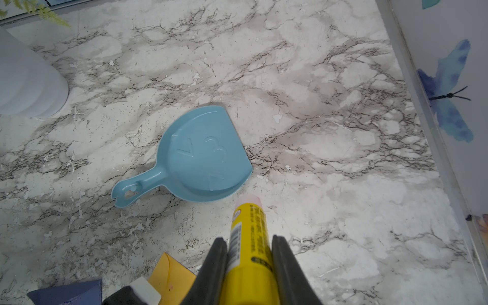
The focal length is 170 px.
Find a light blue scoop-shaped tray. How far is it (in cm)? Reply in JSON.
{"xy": [202, 167], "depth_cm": 28.2}
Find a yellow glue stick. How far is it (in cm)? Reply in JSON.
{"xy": [249, 287], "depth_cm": 5.8}
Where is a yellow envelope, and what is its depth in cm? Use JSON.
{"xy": [171, 278], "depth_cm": 25.1}
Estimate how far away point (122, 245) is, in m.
0.27
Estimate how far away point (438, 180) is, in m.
0.25
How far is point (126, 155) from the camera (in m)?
0.30
